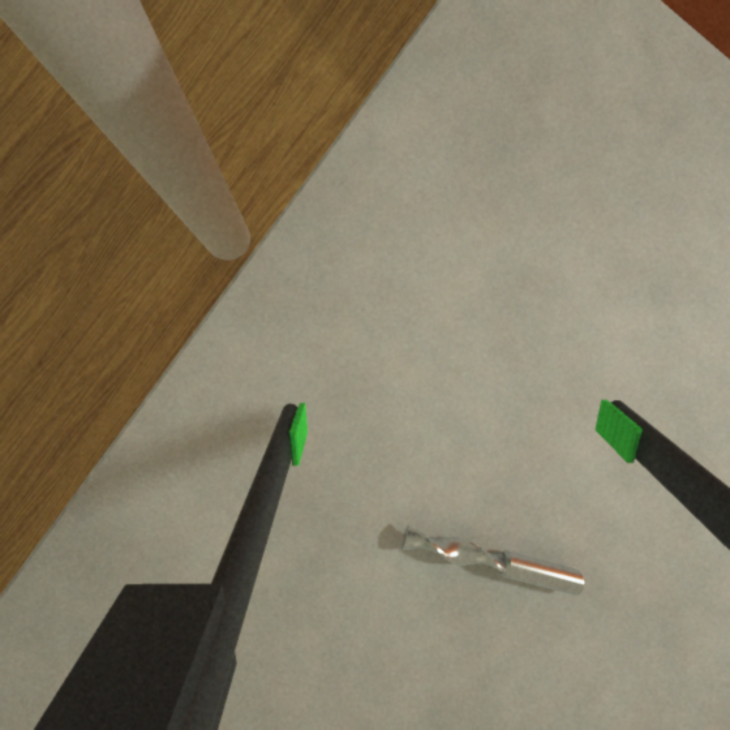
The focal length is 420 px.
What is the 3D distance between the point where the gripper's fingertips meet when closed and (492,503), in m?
0.10

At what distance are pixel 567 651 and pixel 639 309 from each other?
0.18m

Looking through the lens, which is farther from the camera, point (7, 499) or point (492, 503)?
point (7, 499)

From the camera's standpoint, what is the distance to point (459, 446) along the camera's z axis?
0.688 feet

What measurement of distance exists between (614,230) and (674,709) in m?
0.25

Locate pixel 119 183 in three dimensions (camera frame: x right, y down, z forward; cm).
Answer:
(-47.6, -35.2, 81.8)

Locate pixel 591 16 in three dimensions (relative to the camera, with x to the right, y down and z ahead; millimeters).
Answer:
(118, -183, 221)

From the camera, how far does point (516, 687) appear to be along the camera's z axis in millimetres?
211

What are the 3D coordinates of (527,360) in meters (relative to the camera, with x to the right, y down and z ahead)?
(0.082, -0.002, 0.214)

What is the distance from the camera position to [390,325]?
0.21 m

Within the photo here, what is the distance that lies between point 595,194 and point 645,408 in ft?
0.38

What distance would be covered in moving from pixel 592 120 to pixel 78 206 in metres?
0.91

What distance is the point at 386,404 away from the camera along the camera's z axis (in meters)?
0.21

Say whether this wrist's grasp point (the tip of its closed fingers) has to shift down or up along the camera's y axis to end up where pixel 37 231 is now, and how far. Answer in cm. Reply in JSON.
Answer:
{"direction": "up", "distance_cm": 27.0}

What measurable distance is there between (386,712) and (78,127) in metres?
1.04

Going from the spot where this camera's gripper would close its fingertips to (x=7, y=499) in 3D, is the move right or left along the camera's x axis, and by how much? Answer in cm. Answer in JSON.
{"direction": "left", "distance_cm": 69.6}

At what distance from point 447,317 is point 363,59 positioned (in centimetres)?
90.6

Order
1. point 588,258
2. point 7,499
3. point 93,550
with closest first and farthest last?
point 93,550 < point 588,258 < point 7,499

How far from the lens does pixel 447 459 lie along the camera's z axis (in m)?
0.21

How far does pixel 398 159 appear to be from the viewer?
0.21m

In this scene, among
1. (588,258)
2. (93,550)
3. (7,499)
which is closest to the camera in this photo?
(93,550)

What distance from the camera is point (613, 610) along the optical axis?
8.58 inches

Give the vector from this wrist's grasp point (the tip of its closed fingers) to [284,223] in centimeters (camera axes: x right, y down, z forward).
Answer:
(-6.6, -8.4, 6.4)

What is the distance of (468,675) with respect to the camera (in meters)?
0.21

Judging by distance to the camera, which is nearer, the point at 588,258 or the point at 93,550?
the point at 93,550

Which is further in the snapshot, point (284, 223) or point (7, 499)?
point (7, 499)

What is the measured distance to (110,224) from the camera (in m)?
0.81
